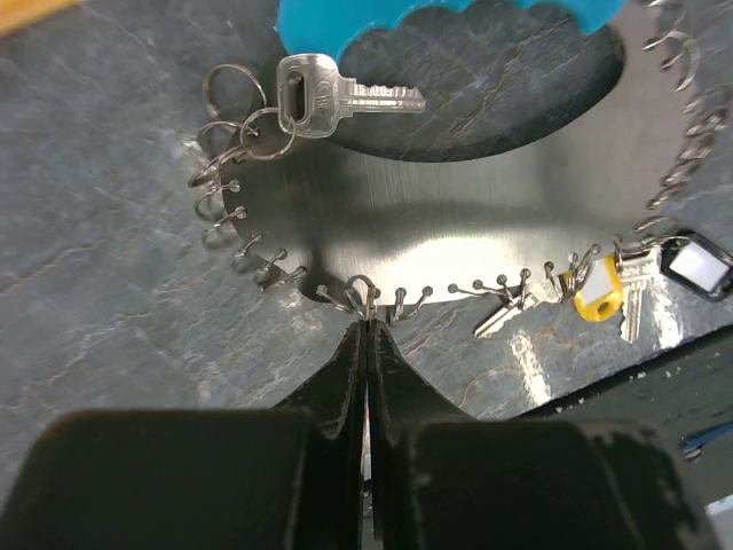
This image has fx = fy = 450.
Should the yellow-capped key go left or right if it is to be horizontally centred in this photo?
left

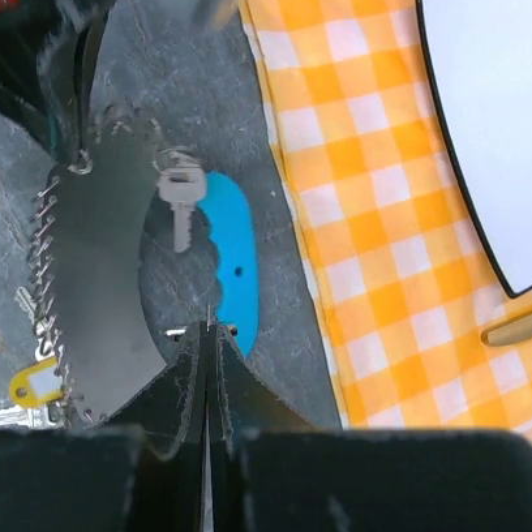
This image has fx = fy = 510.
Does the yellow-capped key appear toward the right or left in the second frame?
left

